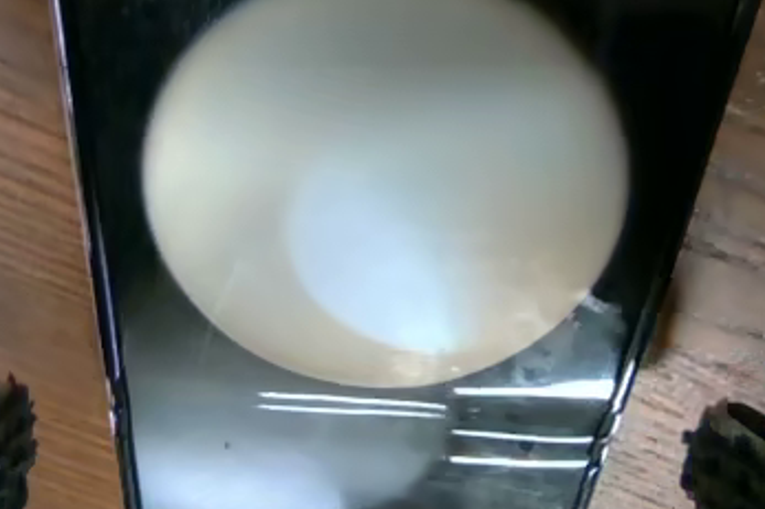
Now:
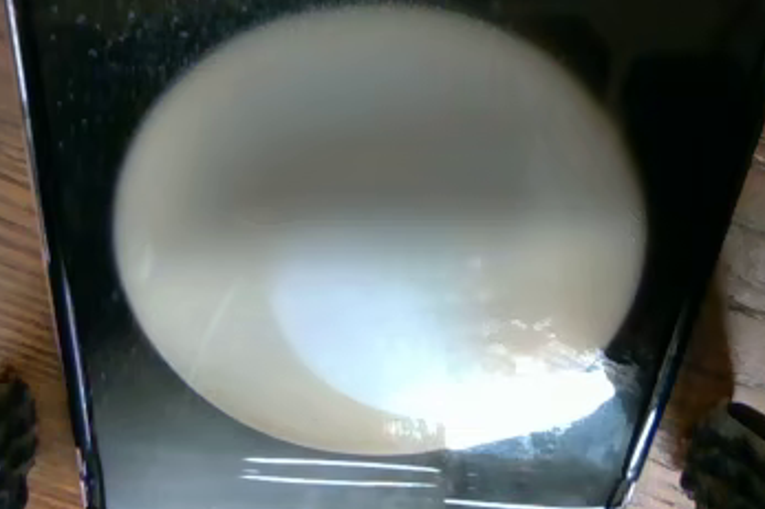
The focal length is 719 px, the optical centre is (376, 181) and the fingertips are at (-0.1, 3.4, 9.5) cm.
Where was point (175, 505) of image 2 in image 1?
[195, 435]
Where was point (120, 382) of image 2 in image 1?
[145, 315]
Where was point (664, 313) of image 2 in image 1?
[644, 259]
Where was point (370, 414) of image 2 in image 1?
[376, 347]
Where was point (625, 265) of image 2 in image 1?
[609, 214]
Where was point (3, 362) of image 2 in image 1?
[38, 305]
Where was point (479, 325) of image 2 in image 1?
[474, 263]
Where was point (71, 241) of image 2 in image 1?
[105, 186]
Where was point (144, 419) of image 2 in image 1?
[167, 353]
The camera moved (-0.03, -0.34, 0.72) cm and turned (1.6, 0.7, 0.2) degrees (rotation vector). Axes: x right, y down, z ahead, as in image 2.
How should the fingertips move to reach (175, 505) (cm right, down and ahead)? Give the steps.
In image 1: (195, 435)
Lens distortion: small
Corrected for the turn = (195, 435) rotated by (-1.6, -0.7, -0.2) degrees = (185, 459)
Parallax in y = 459 - 505 = -46 px
Pixels from centre = 459 - 181 = 278 px
Depth = (focal length × move down - pixels from centre × move ahead) / parallax = (719 × (-0.34) - 278 × 0.72) / (-46) = (-244.46 - 200.16) / (-46) = -444.62 / (-46) = 9.7 cm
Right of the camera = (x - centre x) × depth / focal length = (175 - 376) × 9.7 / 719 = -2.7 cm
Down from the camera = (y - centre y) × depth / focal length = (505 - 181) × 9.7 / 719 = 4.4 cm
Offset = (right, down, depth) - fingertips = (-2.7, 4.4, 9.7) - (-0.1, 3.4, 9.5) = (-2.6, 1.0, 0.2) cm
Is that point where the fingertips would close? maybe
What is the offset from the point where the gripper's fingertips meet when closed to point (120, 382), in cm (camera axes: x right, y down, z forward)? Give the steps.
In image 1: (145, 315)
Lens distortion: small
Corrected for the turn = (145, 315) rotated by (-1.6, -0.7, -0.2) degrees = (134, 337)
Parallax in y = 337 - 382 = -45 px
Pixels from centre = 337 - 181 = 156 px
Depth = (focal length × move down - pixels from centre × move ahead) / parallax = (719 × (-0.34) - 156 × 0.72) / (-45) = (-244.46 - 112.32) / (-45) = -356.78 / (-45) = 7.9 cm
Right of the camera = (x - centre x) × depth / focal length = (120 - 376) × 7.9 / 719 = -2.8 cm
Down from the camera = (y - centre y) × depth / focal length = (382 - 181) × 7.9 / 719 = 2.2 cm
Offset = (right, down, depth) - fingertips = (-2.8, 2.2, 7.9) - (-0.1, 3.4, 9.5) = (-2.7, -1.2, -1.6) cm
Is that point where the fingertips would close? maybe
